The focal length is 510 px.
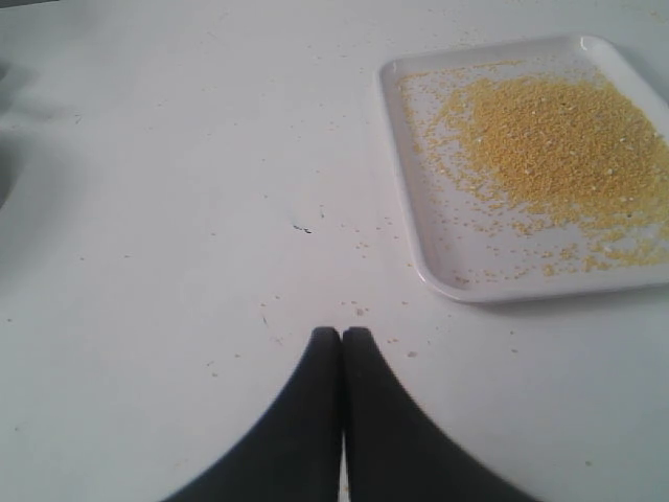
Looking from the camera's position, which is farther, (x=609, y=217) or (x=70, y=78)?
(x=70, y=78)

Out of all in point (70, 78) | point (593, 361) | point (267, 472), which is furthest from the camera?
point (70, 78)

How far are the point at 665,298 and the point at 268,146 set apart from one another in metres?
0.273

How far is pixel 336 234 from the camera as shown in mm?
322

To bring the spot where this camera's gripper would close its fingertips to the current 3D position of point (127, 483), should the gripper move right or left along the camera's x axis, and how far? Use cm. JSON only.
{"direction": "left", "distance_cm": 9.3}

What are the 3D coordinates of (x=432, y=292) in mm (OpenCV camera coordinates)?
(55, 36, 283)

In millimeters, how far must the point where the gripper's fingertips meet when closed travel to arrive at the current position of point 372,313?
160

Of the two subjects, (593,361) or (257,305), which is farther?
(257,305)

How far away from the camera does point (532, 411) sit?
0.761 feet

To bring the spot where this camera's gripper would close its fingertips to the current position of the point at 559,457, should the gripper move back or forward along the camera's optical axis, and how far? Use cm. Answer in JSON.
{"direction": "forward", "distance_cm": 9.8}

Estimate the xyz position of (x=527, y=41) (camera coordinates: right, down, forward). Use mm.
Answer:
(165, -158, 441)

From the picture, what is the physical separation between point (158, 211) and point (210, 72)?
19.1cm

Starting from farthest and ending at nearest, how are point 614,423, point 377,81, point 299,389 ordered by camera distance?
point 377,81, point 614,423, point 299,389

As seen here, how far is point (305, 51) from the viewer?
19.57 inches

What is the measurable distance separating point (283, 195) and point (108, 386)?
158mm

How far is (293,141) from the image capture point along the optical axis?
39.6cm

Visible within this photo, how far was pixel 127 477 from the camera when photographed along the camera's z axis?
0.232 metres

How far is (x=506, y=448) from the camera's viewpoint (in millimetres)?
223

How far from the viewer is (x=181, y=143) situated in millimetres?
411

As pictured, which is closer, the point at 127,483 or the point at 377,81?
the point at 127,483

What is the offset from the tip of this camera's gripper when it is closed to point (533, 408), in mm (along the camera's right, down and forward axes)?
(88, 49, 113)

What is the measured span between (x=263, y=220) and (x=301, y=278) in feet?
0.191

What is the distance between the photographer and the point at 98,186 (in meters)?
0.383

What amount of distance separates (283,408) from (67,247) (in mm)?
307

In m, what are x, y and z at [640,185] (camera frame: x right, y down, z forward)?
(0.187, -0.026, 0.317)

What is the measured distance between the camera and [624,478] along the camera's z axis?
209mm

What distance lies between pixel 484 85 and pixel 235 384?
29.8 centimetres
